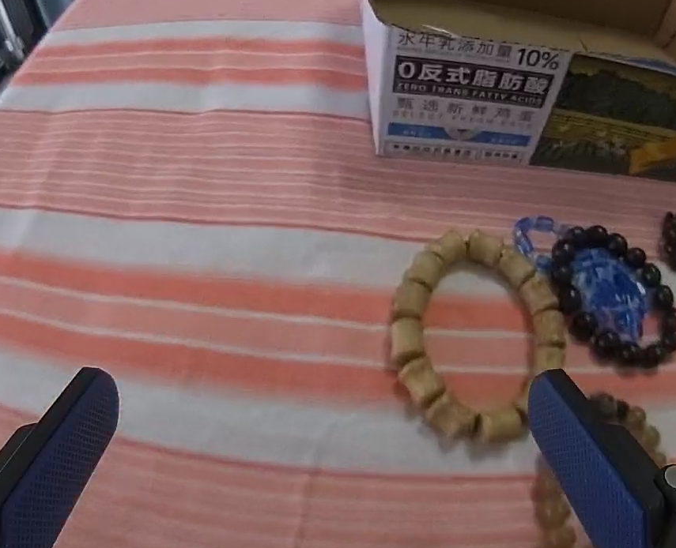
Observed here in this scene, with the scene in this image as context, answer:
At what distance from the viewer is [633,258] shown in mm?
216

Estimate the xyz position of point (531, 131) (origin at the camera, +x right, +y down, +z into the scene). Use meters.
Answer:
(0.102, -0.073, 0.233)

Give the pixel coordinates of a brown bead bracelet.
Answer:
(560, 517)

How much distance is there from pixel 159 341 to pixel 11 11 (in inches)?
71.52

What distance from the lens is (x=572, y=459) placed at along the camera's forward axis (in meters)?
0.09

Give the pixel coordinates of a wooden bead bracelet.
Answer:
[477,335]

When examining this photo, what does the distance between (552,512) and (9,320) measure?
249 millimetres

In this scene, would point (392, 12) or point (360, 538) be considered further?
point (392, 12)

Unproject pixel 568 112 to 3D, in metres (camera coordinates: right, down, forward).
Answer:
(0.118, -0.080, 0.219)

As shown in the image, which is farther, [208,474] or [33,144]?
[33,144]

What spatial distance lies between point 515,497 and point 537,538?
0.064 feet

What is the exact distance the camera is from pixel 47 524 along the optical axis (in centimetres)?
7.1

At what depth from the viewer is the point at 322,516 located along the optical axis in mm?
162

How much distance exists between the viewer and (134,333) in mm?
197

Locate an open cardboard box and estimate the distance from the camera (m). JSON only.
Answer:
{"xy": [564, 90], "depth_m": 0.207}

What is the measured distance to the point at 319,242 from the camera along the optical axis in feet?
0.74

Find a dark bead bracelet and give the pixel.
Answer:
(615,295)

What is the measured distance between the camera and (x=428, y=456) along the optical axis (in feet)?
0.57

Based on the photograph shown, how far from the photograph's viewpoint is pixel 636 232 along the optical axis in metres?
0.23

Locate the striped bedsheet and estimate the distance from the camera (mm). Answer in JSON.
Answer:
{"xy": [184, 216], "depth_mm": 231}

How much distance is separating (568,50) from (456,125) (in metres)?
0.07

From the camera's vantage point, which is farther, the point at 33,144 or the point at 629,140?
the point at 33,144
